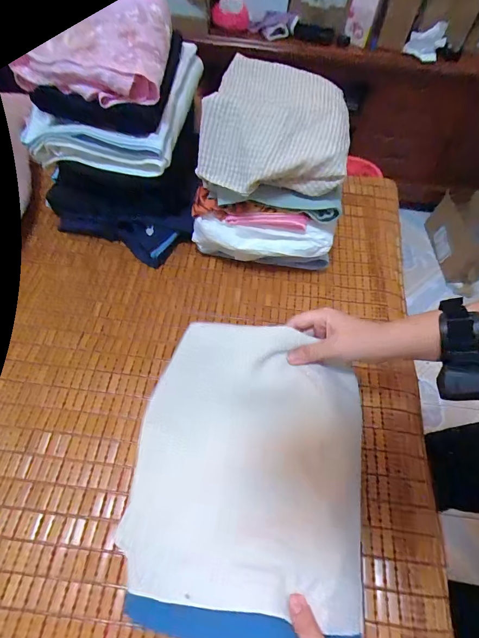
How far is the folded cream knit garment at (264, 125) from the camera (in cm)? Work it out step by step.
Edge pixels: (199, 126), (349, 126)
True size ~ 23.6 cm
Size in pixels = 349 - 199 = 150 px
Focal length ~ 350 px
Distance from the camera = focal length * true size / size in pixels = 350 * 23.6 / 150 = 55.1 cm
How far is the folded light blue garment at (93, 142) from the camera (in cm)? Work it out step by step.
Edge pixels: (21, 143), (203, 67)
True size ~ 33.3 cm
Size in pixels = sqrt((203 - 21)**2 + (143 - 67)**2) = 197 px
Distance from the camera = focal length * true size / size in pixels = 350 * 33.3 / 197 = 59.2 cm
